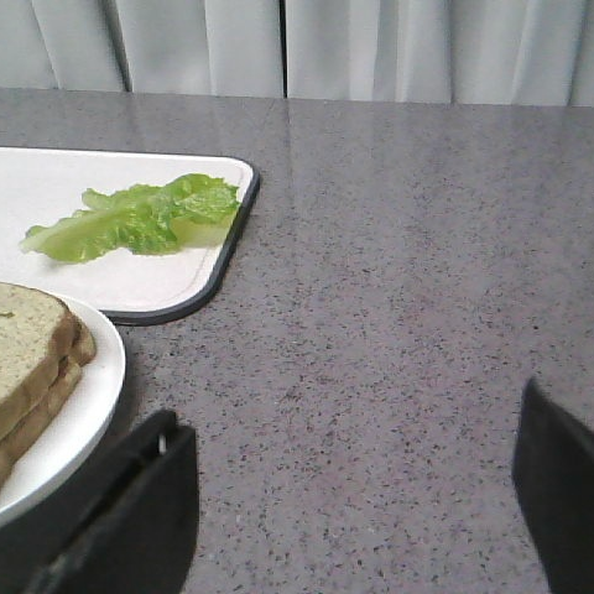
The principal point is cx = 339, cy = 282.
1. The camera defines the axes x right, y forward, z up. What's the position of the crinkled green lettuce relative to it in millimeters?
(-151, 469, 48)
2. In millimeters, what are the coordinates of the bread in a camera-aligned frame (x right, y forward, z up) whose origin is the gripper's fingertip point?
(-173, 208, -1)
